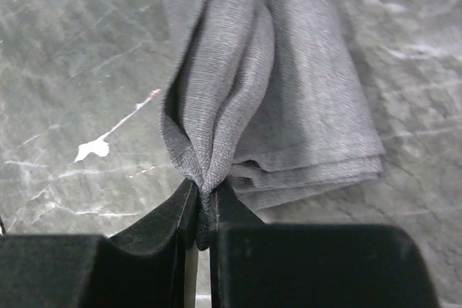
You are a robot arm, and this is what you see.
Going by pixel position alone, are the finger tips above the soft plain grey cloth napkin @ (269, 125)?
No.

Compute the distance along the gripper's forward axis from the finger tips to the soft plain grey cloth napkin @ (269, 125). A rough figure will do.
Something like 2 centimetres.

